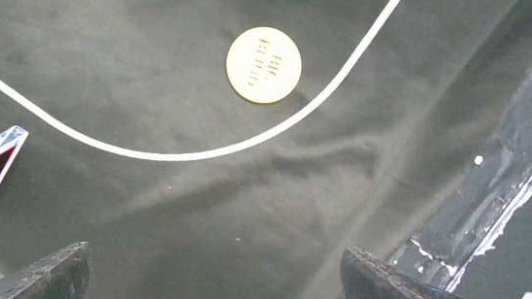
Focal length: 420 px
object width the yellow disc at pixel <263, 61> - 2.0 inches.
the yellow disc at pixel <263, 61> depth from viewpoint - 11.3 inches.
